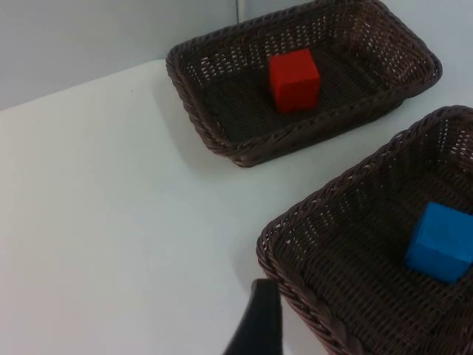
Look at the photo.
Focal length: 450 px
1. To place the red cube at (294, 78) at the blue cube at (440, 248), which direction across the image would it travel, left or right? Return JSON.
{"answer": "right"}
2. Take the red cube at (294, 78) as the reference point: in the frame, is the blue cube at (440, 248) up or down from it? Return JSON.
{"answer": "down"}
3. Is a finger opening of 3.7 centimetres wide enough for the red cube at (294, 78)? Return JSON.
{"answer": false}
